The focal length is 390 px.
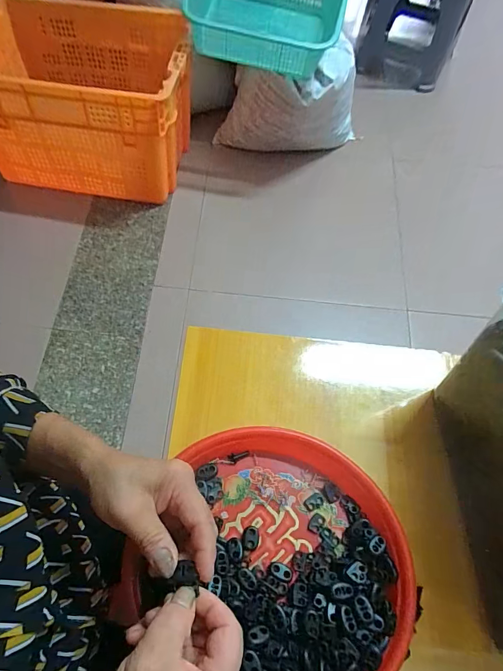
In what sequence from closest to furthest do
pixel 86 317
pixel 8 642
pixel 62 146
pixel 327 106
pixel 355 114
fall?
pixel 8 642 < pixel 86 317 < pixel 62 146 < pixel 327 106 < pixel 355 114

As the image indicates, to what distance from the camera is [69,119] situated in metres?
1.083

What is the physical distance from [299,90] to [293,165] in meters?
0.293

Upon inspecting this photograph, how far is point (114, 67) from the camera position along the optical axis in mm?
1353

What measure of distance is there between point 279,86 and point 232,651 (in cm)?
136.2

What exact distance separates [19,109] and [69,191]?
0.266 meters

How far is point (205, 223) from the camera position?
4.692 ft

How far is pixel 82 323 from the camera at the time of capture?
1027mm

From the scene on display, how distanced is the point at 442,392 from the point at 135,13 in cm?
133.5

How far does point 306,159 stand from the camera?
155.5 cm

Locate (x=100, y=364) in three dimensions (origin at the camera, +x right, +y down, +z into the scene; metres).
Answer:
(-0.396, 0.084, 0.960)

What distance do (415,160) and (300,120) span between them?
85.0 centimetres

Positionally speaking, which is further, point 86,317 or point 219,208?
point 219,208

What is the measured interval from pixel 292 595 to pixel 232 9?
1522mm

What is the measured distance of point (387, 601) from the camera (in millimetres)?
299

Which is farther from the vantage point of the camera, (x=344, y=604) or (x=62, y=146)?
(x=62, y=146)

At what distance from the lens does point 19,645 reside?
0.183m

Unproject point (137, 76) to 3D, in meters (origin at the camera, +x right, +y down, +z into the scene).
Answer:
(-0.382, -0.797, 1.371)

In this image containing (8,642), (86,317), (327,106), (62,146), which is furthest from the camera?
(327,106)

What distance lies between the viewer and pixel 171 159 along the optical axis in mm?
1218

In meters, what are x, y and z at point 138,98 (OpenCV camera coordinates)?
(-0.284, -0.546, 1.021)

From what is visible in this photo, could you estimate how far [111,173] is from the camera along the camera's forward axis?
1.222m

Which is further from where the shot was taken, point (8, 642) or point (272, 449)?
point (272, 449)
